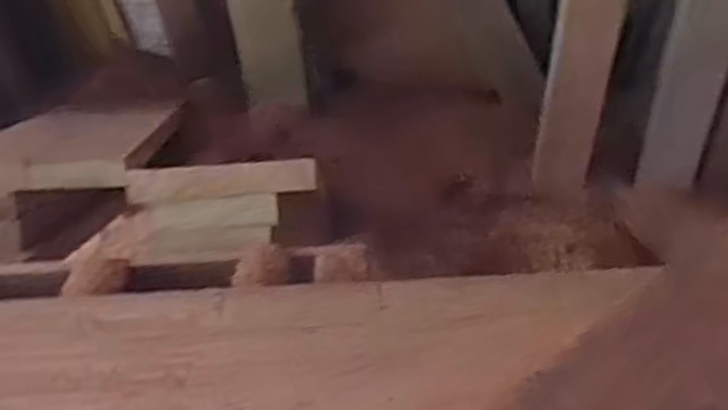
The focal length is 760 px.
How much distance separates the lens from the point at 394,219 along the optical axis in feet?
4.84

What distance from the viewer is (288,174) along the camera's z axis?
0.81 m

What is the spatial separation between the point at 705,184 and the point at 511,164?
15.11 inches

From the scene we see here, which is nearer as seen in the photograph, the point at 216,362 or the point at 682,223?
the point at 216,362

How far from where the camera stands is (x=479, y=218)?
146.9cm

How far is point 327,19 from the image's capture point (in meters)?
1.36

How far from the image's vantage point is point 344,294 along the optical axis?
70.0 cm

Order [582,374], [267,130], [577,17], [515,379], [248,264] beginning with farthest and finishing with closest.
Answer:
[267,130]
[577,17]
[248,264]
[515,379]
[582,374]

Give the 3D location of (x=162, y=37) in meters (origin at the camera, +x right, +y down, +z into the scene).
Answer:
(-0.381, -0.322, 1.506)

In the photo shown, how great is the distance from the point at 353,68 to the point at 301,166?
0.64m

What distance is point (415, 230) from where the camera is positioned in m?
1.48

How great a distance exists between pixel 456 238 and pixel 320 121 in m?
0.34

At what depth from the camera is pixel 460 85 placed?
4.763 ft

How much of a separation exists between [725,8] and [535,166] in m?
0.43

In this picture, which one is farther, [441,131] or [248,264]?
[441,131]

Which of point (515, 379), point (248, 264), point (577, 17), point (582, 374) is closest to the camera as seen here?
point (582, 374)

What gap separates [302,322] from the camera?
2.284 ft

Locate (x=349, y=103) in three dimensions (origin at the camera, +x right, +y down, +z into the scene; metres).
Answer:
(-0.025, -0.189, 1.430)

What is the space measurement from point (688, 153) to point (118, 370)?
1126mm

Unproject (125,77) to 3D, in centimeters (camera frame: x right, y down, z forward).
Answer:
(-43.6, -23.6, 146.8)

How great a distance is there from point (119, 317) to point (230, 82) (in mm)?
727

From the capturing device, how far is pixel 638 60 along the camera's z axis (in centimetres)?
148.4
